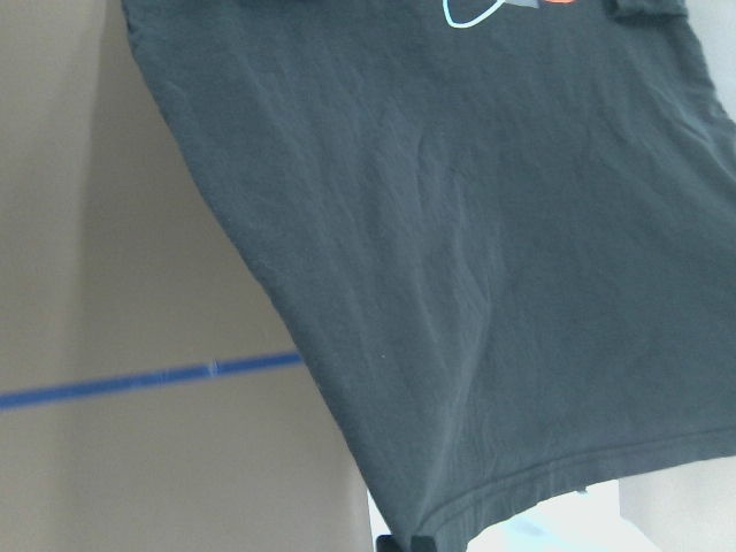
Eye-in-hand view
As seen in the photo, which lies farther from the camera: pixel (518, 193) or pixel (635, 56)? Answer: Pixel (635, 56)
Could you estimate how far pixel (604, 109) is from the camera (centimeters)? No need to be exact. Say it as you would aloud. Answer: Forty-eight centimetres
What's the depth of pixel (100, 237) in this frame (centimeters)? No need to be exact. Say it as you would aloud. Answer: Thirty-four centimetres
